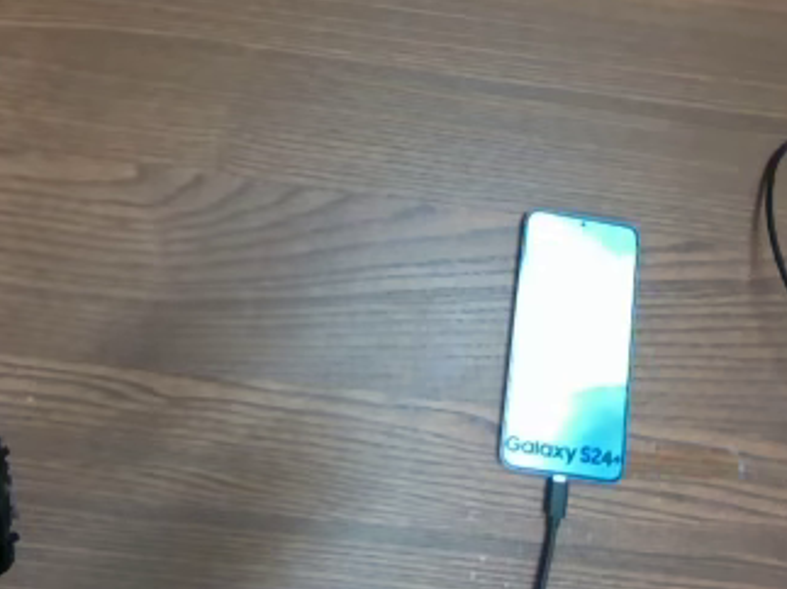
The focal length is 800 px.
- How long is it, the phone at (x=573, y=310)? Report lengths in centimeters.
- My estimate is 16 centimeters.
